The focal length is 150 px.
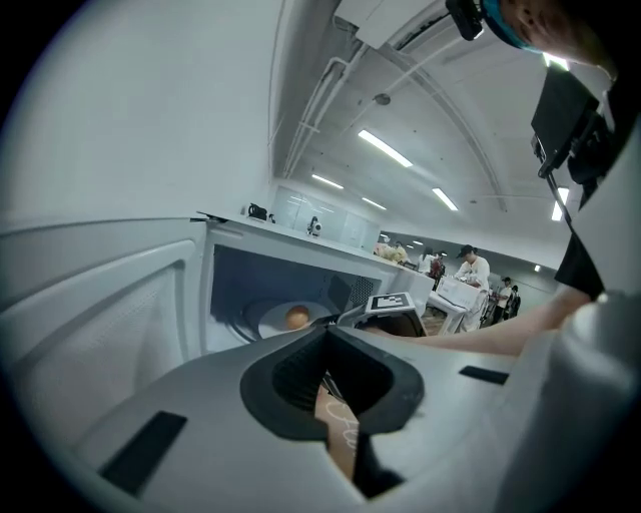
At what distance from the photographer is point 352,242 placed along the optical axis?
223.11 inches

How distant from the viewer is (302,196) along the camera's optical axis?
517.5 centimetres

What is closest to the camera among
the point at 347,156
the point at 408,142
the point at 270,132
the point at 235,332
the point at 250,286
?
the point at 235,332

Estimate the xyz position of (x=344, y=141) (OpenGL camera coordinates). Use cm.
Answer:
(51.6, 283.6, -331.7)

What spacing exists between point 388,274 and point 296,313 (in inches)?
8.29

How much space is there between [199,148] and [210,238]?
2.214 ft

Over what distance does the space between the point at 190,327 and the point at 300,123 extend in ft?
9.79

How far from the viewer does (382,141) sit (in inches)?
83.41

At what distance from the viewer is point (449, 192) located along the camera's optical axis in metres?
3.52

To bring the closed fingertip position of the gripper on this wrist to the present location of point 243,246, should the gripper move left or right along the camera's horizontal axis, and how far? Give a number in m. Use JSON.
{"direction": "left", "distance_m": 0.108}

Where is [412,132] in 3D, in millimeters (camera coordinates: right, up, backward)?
(1775, 2422, -2294)

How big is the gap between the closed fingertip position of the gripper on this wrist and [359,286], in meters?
0.24

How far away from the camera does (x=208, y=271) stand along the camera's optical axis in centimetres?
16.4

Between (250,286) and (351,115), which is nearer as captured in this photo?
(250,286)

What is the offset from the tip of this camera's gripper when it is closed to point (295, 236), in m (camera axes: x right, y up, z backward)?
(-0.045, 0.075, -0.088)

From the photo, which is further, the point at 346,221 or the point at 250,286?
the point at 346,221

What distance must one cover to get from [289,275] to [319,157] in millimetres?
4935

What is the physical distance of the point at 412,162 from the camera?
237.1 cm

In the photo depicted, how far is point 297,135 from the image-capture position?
245.1 centimetres

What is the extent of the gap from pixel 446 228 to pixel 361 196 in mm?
3557

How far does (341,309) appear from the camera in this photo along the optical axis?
372mm

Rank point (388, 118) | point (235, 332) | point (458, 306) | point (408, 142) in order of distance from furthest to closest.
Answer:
point (408, 142)
point (388, 118)
point (458, 306)
point (235, 332)

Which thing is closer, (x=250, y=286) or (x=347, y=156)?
(x=250, y=286)

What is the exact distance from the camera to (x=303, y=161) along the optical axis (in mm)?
4732

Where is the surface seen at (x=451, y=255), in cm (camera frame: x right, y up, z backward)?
(447.1, -10.3, -438.0)

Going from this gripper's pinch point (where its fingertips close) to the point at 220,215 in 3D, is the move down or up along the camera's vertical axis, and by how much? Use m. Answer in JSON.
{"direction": "up", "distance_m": 0.099}

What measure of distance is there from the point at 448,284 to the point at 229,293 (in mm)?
2020
